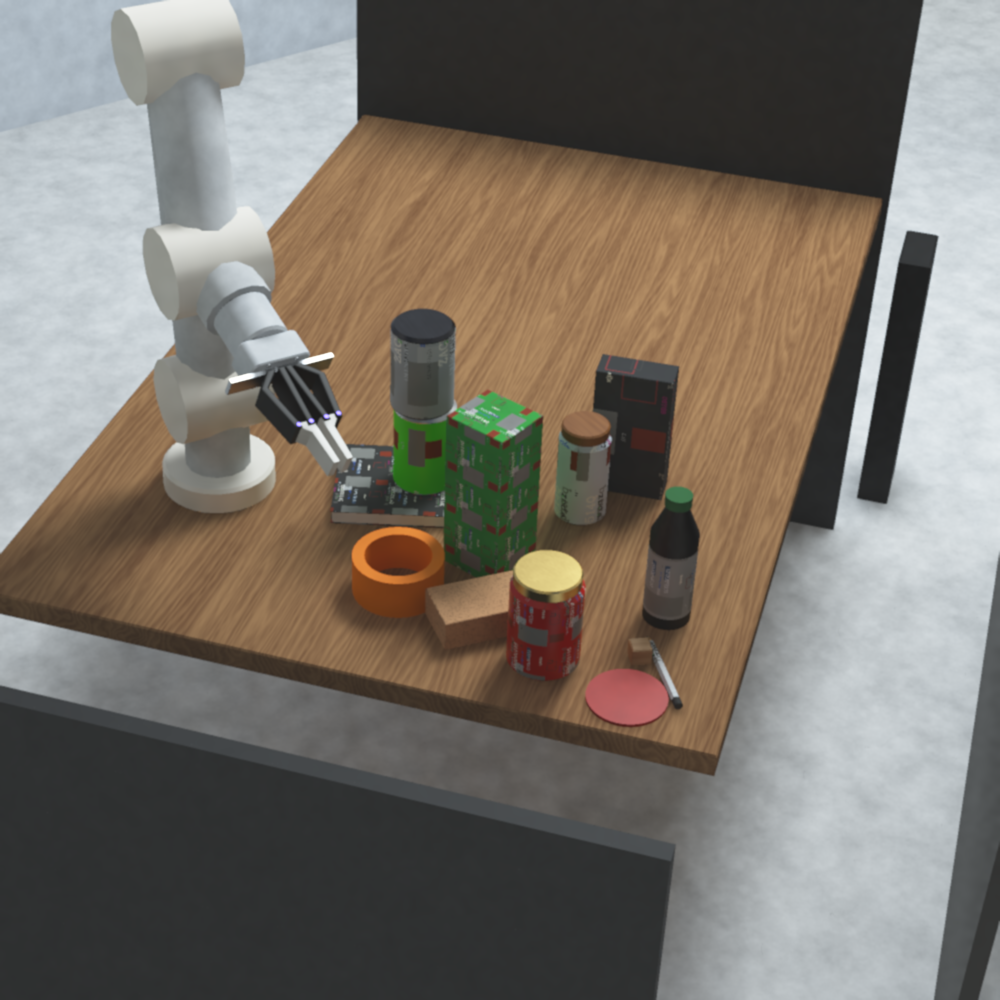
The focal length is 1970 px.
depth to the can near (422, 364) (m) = 2.22
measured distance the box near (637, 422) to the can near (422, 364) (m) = 0.27
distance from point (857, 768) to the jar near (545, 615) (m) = 1.05
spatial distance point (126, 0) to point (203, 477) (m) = 2.57
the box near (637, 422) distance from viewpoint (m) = 2.32
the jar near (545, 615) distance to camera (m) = 2.04
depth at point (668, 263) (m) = 2.85
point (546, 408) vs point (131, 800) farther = point (546, 408)
